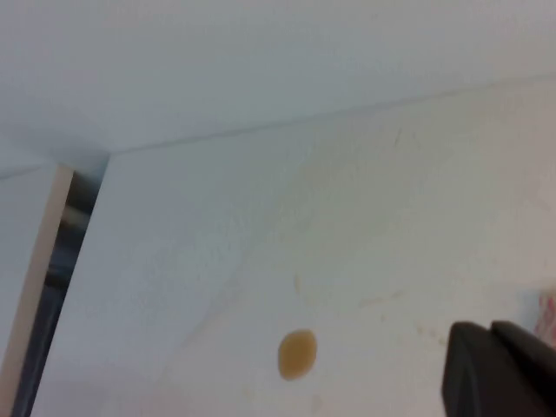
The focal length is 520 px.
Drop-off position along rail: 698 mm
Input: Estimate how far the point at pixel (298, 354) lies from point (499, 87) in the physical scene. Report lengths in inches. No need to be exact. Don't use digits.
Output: Twelve inches
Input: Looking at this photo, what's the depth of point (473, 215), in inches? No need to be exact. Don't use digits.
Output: Eighteen inches
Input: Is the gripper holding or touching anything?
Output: Nothing that can be seen.
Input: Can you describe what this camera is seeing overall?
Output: The view shows a pale, mostly bare surface with a lighter grey band running across the top and a dark gap with a beige edge on the left. A small tan, rounded shape sits near the bottom middle. A dark shape and a bit of something reddish show at the lower right.
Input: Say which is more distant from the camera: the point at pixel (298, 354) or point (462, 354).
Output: The point at pixel (298, 354)
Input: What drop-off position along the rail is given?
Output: The drop-off position along the rail is 698 mm.
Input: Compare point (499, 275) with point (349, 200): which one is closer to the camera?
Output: Point (499, 275)
